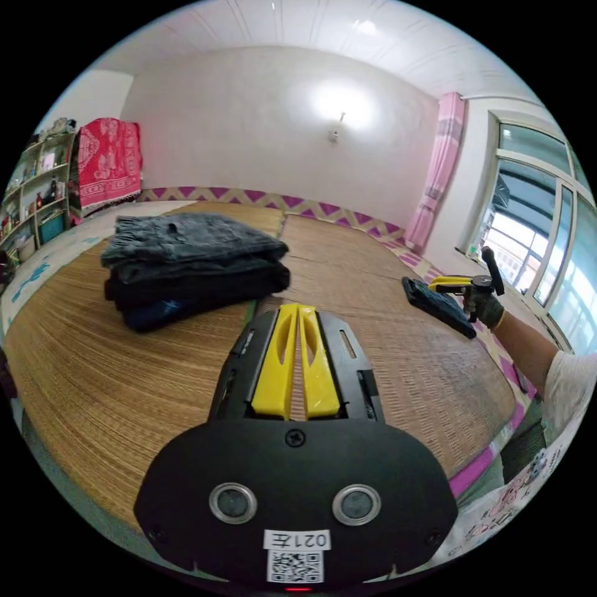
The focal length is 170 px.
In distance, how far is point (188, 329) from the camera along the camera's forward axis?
300mm

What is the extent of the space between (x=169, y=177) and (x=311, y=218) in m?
1.71

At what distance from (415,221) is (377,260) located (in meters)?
1.11

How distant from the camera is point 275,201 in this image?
1.57m

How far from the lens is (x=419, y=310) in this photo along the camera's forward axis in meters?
0.58

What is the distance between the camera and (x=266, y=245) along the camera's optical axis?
37.4 cm

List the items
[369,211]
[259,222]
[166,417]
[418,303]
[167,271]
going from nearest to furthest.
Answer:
[166,417] < [167,271] < [418,303] < [259,222] < [369,211]

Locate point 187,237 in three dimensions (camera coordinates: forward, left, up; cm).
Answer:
(30.4, 23.8, 13.9)

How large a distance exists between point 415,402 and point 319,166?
187.8 centimetres

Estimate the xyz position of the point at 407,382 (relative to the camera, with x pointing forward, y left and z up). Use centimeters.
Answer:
(31.1, -22.5, -16.6)

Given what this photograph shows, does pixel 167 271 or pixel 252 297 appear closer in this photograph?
pixel 167 271

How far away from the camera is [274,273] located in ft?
1.32

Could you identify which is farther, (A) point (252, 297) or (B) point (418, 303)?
(B) point (418, 303)

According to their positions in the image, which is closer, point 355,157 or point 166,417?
point 166,417

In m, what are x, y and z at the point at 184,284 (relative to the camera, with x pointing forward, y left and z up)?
(0.279, 0.217, 0.037)

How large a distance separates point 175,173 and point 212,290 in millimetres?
2089

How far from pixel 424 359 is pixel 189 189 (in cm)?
231.4

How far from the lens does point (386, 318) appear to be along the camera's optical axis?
0.49 m

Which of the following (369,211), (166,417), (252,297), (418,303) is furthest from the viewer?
(369,211)

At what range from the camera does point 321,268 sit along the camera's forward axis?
66.9 centimetres

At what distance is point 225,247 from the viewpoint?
32.6 centimetres

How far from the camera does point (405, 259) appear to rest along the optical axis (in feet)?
4.00

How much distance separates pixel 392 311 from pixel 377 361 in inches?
9.61
